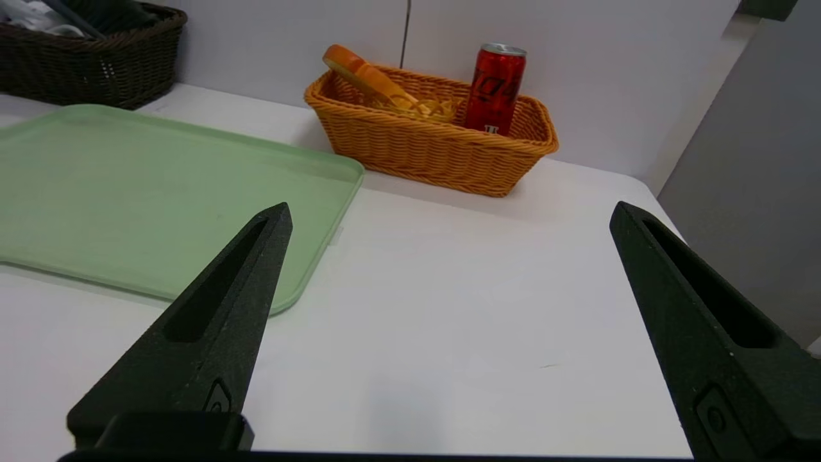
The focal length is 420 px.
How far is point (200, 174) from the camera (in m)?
0.45
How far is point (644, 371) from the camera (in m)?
0.32
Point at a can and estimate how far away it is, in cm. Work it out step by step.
Location: (495, 87)
Edge pixels: (471, 83), (518, 93)
Size in the image = sqrt((518 - 471)^2 + (93 - 83)^2) = 48 px
Actual size: about 5.4 cm
Depth = focal length * actual size / size in the image = 420 * 5.4 / 48 = 47.2 cm
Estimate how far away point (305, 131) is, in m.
0.58
